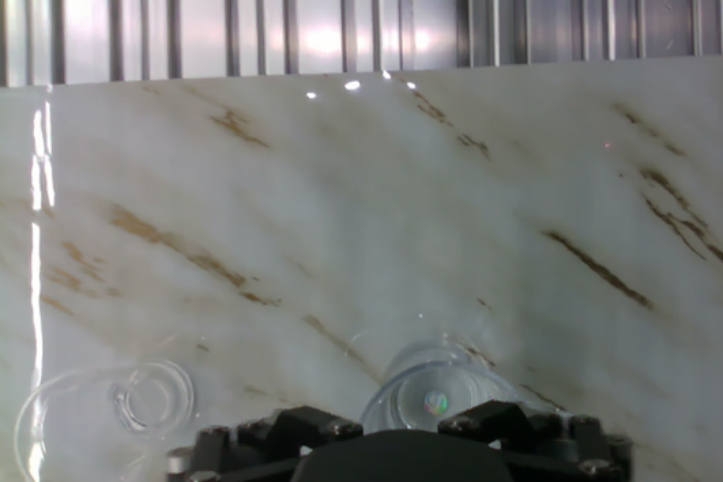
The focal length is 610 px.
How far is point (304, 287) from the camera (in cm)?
42.6
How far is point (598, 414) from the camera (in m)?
0.427
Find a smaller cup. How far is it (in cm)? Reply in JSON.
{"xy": [145, 396], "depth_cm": 42.3}
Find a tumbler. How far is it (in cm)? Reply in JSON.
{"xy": [435, 388], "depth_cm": 41.2}
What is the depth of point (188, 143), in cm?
42.5
